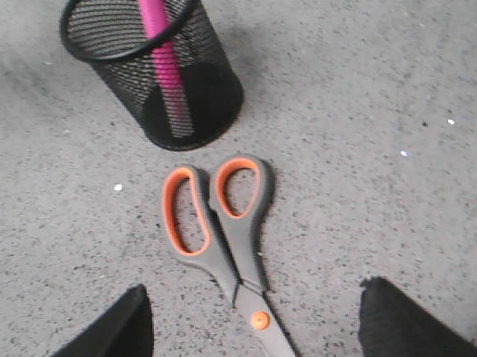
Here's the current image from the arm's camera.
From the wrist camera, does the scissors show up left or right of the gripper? left
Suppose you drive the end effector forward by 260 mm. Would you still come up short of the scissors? nope
